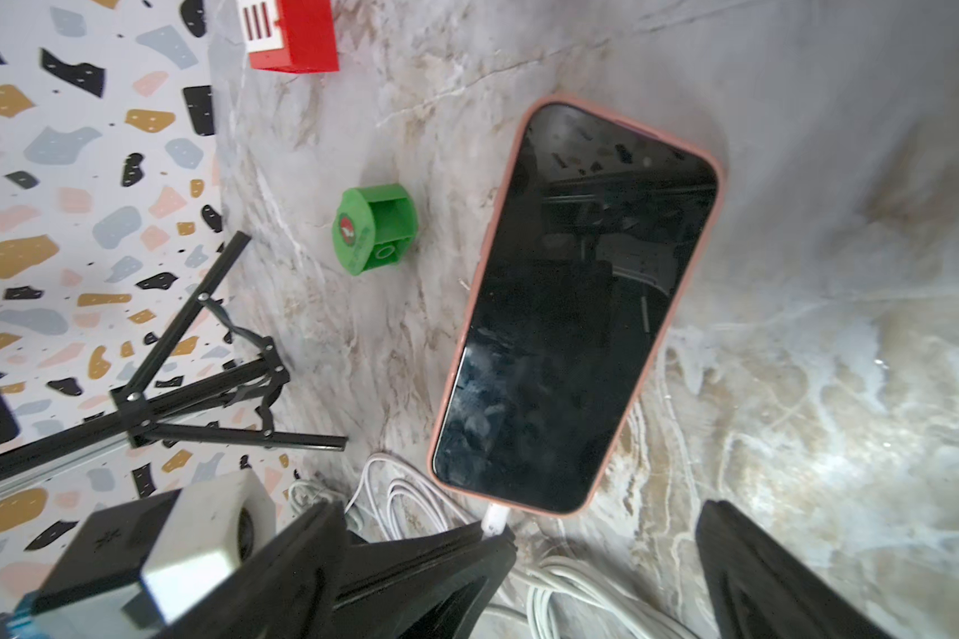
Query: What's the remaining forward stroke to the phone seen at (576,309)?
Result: 5.6 centimeters forward.
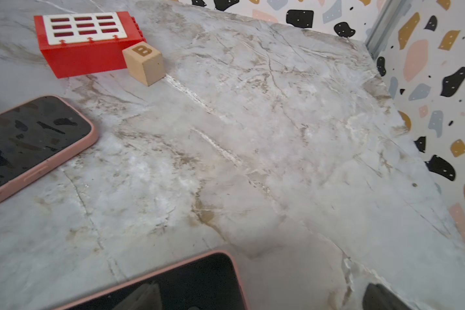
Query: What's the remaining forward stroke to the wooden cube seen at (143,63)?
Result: 20.0 centimeters forward.
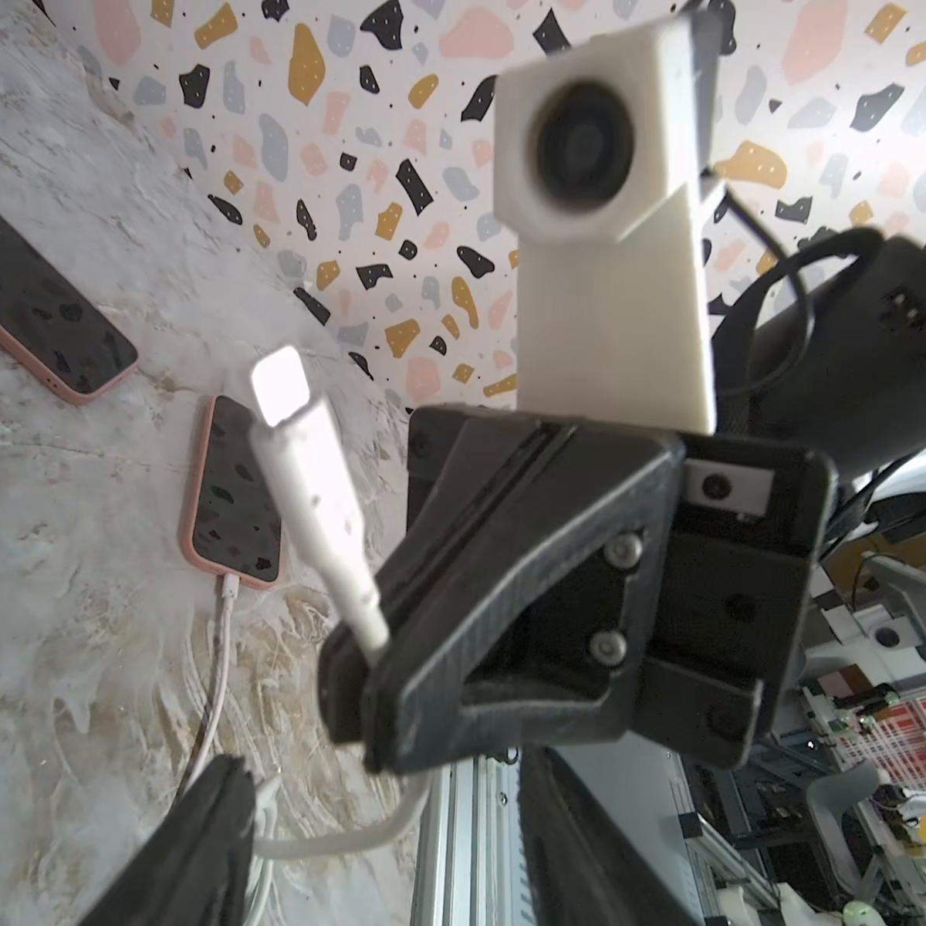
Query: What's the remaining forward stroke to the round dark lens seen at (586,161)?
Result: 6.1 centimeters forward.
